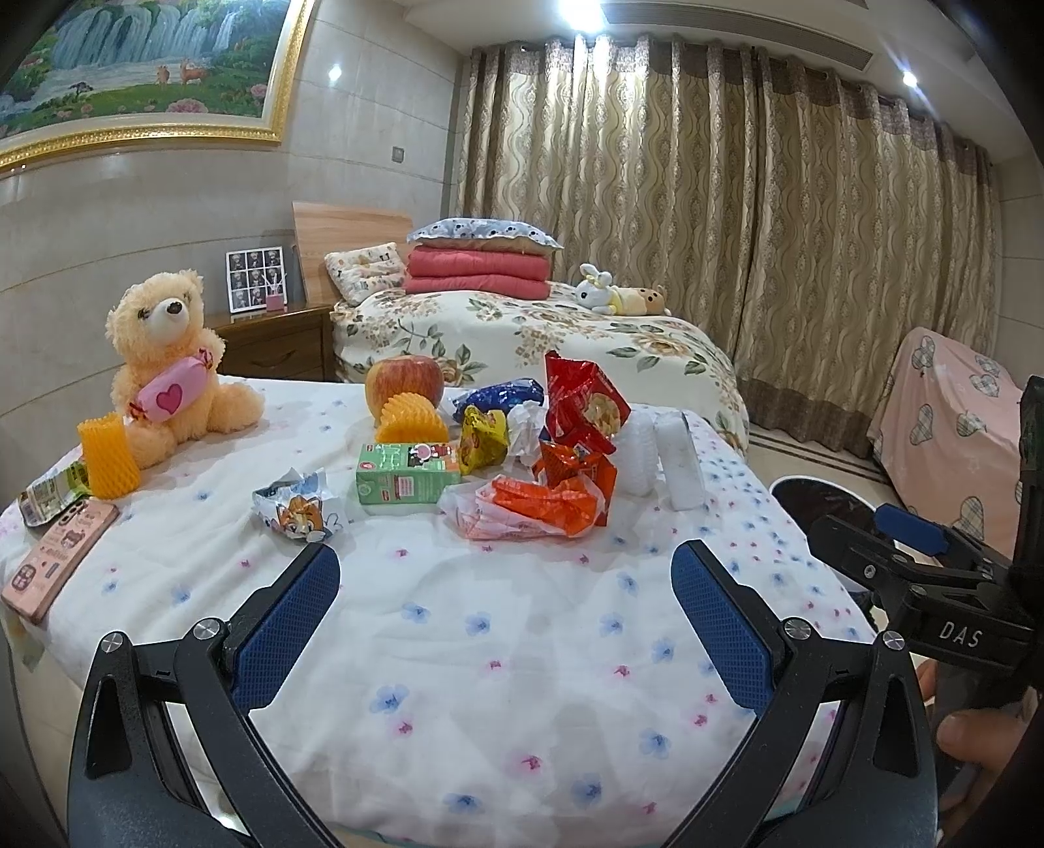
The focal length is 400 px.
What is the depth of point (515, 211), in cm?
211.6
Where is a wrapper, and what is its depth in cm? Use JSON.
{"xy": [299, 507], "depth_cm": 24.6}
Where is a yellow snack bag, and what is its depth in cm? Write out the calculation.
Location: (483, 431)
Endpoints: (480, 467), (488, 413)
Size in the image = sqrt((488 - 480)^2 + (467 - 413)^2) = 55 px
Actual size ≈ 5.2 cm
Distance = focal length * actual size / size in the image = 400 * 5.2 / 55 = 37.8 cm
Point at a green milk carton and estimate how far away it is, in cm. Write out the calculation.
Location: (389, 472)
Endpoints: (356, 474), (460, 474)
Size in the image = 460 - 356 = 104 px
Actual size ≈ 8.2 cm
Distance = focal length * actual size / size in the image = 400 * 8.2 / 104 = 31.5 cm
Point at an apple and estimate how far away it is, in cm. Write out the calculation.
Location: (397, 375)
Endpoints: (365, 394), (443, 375)
Size in the image = sqrt((443 - 365)^2 + (394 - 375)^2) = 80 px
Actual size ≈ 8.8 cm
Distance = focal length * actual size / size in the image = 400 * 8.8 / 80 = 44.0 cm
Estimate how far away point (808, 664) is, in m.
0.05
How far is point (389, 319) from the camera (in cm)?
132.2
